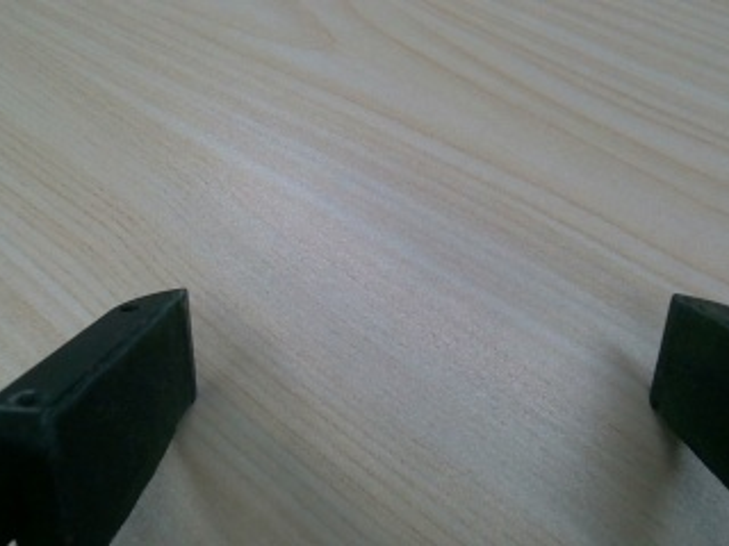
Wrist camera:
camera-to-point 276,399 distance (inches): 3.9
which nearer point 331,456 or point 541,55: point 331,456
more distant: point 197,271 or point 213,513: point 197,271
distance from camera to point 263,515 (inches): 3.5
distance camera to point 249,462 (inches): 3.7
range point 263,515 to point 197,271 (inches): 2.1
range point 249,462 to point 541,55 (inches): 5.2
